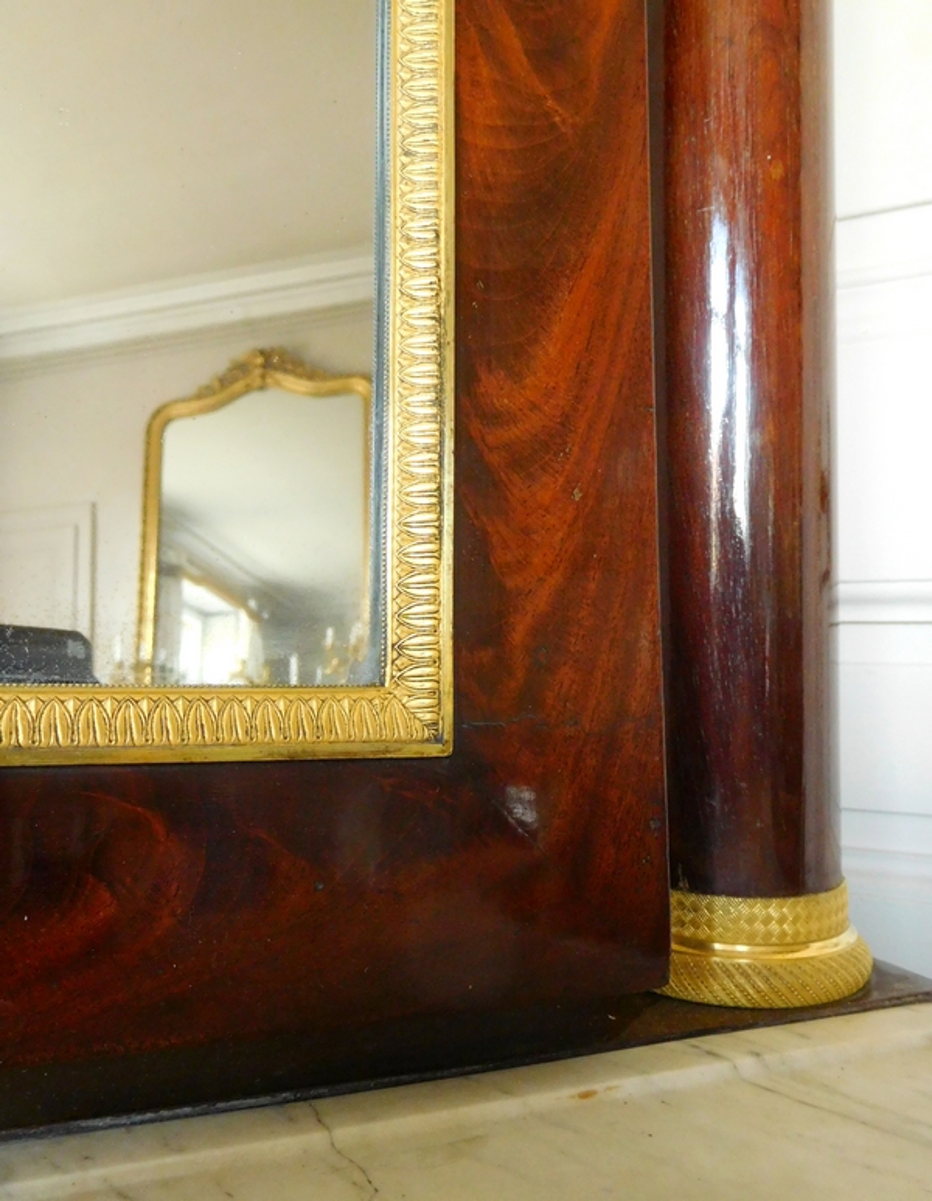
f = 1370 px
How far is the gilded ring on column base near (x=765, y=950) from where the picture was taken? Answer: The gilded ring on column base near (x=765, y=950) sits about 70.0 centimeters away.
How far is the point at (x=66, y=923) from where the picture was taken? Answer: The point at (x=66, y=923) sits about 54.8 centimeters away.
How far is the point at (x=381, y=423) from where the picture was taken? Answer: The point at (x=381, y=423) sits about 61.8 centimeters away.
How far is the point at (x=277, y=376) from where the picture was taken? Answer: The point at (x=277, y=376) sits about 60.4 centimeters away.
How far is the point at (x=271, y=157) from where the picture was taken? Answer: The point at (x=271, y=157) sits about 61.2 centimeters away.
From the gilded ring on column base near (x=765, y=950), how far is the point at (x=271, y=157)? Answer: Best guess: 45.4 centimeters.
